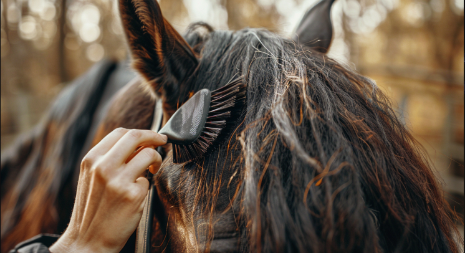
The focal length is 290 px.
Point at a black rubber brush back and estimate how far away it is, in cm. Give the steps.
Pixel: (188, 119)
Opposite edges: (171, 143), (210, 91)
Apparent size = √((210 - 171)² + (143 - 91)²) = 65 px
Physical size ≈ 7.7 cm
Depth = focal length · physical size / apparent size = 290 · 7.7 / 65 = 34.4 cm
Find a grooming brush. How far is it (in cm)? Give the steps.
Pixel: (204, 121)
Opposite edges: (172, 151), (243, 84)
Apparent size = √((243 - 172)² + (151 - 84)²) = 98 px
Physical size ≈ 11.3 cm
Depth = focal length · physical size / apparent size = 290 · 11.3 / 98 = 33.4 cm
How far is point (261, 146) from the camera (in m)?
0.29
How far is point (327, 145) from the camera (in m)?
0.28
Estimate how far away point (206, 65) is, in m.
0.42
